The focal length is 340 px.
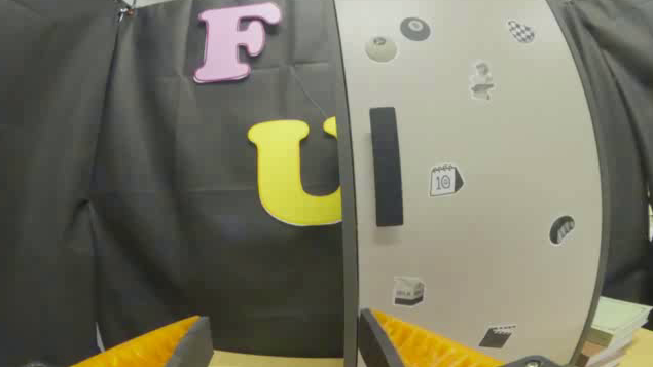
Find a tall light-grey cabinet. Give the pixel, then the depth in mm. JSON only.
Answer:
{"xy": [482, 118], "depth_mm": 383}

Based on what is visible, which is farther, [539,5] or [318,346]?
[318,346]

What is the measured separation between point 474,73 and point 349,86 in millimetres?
177

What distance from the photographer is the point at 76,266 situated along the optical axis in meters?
0.731

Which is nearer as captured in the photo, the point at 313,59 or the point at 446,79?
the point at 446,79

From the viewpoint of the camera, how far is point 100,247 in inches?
30.65

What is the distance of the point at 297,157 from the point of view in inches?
30.85

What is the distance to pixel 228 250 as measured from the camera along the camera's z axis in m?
0.764

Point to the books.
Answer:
[611, 334]

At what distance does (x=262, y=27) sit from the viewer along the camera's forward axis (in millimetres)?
888

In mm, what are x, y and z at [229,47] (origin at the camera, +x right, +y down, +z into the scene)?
(-285, -463, 882)

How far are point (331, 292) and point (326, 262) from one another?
82 mm

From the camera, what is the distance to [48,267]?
25.28 inches

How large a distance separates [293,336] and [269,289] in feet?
0.496

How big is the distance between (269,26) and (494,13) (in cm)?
70.9

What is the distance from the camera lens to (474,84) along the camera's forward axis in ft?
1.272

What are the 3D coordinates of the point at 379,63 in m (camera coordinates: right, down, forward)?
(0.072, -0.172, 0.391)

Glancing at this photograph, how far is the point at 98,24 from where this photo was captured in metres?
0.876

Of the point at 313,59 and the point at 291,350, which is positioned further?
the point at 313,59
